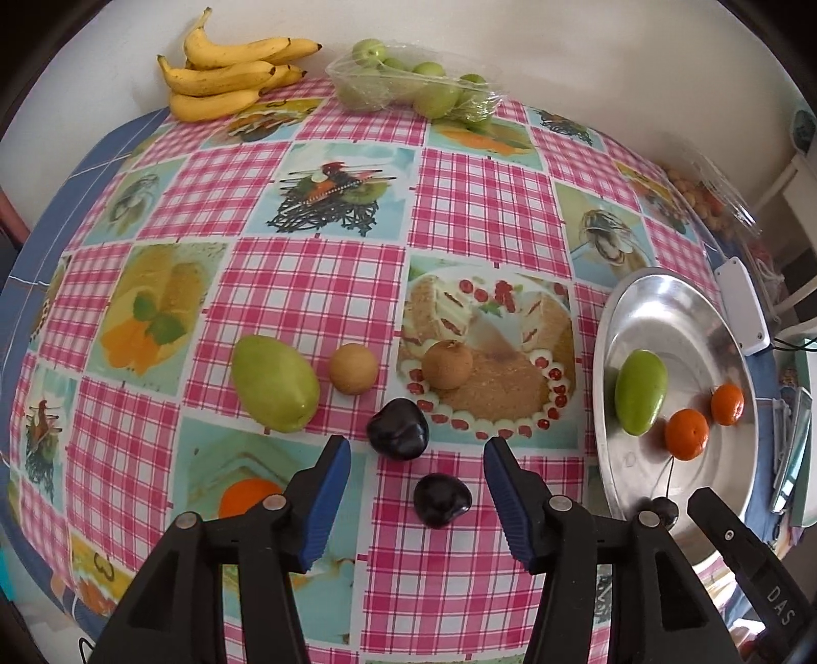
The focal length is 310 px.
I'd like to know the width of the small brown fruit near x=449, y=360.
approximately 26 mm
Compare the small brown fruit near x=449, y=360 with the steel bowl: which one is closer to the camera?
the small brown fruit
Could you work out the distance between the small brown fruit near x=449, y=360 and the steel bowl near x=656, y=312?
approximately 194 mm
